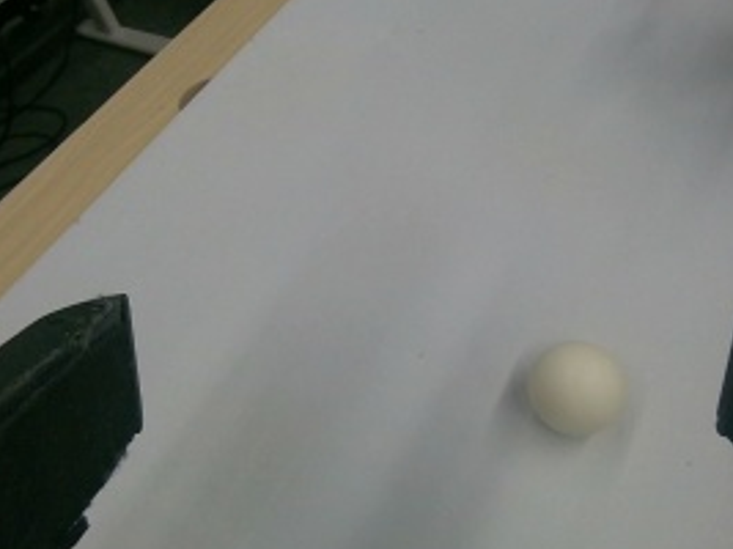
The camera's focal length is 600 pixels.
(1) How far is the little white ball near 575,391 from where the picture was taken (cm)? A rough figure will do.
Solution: 24 cm, roughly.
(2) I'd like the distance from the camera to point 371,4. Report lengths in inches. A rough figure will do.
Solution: About 19 in.
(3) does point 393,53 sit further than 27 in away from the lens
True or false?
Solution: false
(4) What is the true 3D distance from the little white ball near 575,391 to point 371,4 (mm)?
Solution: The distance is about 365 mm.
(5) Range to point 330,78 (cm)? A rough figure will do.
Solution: It's 43 cm away.
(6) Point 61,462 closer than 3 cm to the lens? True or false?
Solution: false
